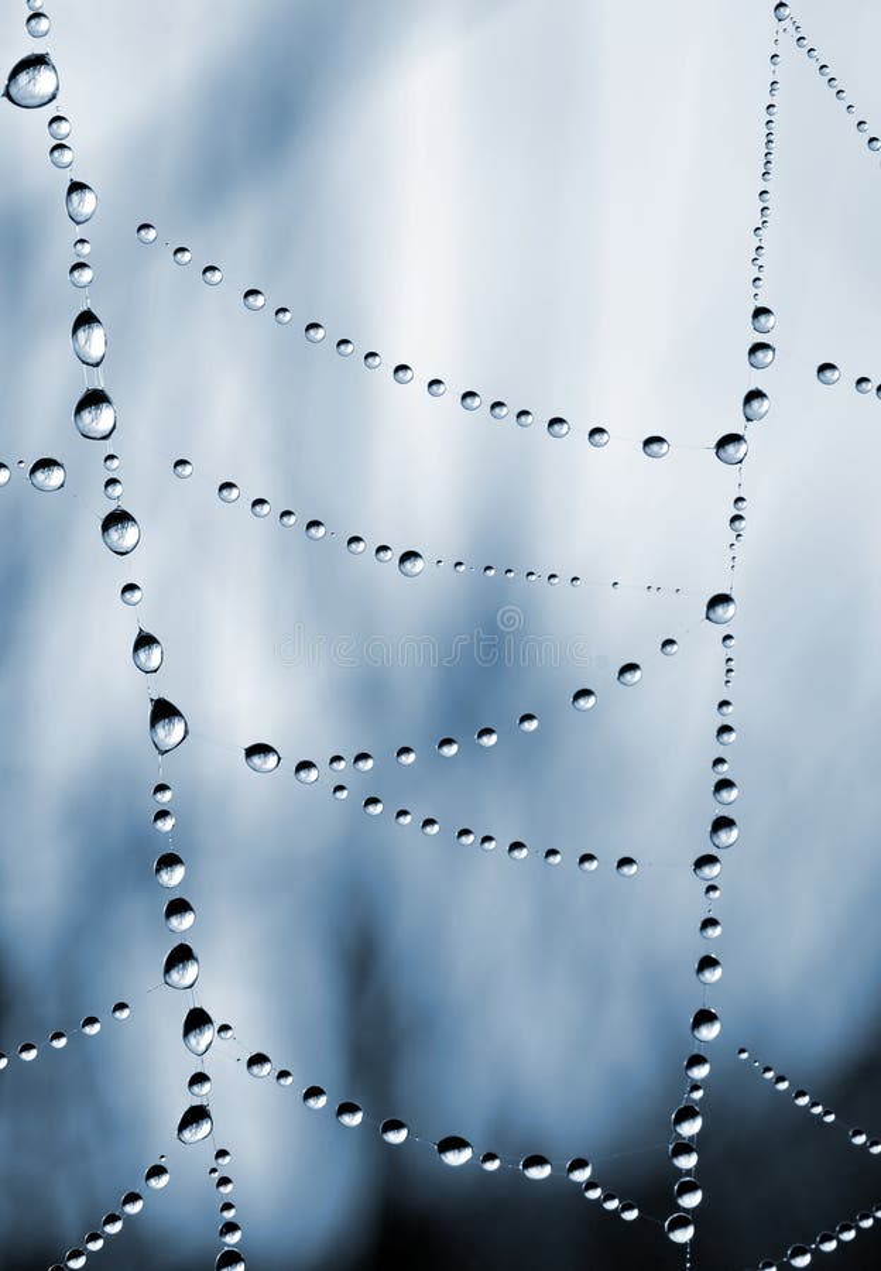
Looking through the camera, the chain of droplets at (724, 735) is about 39 mm away.
In this image, the depth of point (760, 795) is roughly 40 mm.
Point (579, 187) is at a depth of 38 mm.
